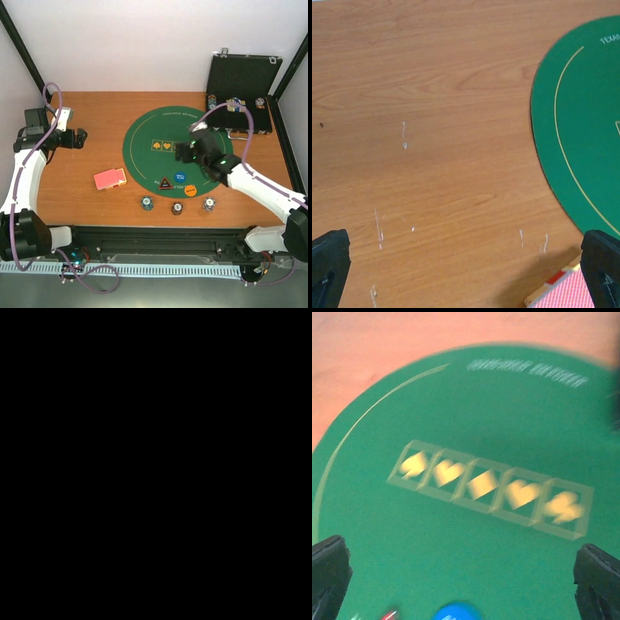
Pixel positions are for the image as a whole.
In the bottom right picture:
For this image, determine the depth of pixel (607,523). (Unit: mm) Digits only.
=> 259
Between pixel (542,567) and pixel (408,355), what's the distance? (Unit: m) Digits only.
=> 0.375
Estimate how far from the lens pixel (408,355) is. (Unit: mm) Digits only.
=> 418
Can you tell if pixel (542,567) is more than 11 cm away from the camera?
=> Yes
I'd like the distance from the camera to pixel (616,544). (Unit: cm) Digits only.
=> 24.8
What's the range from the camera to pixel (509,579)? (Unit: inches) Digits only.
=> 9.7
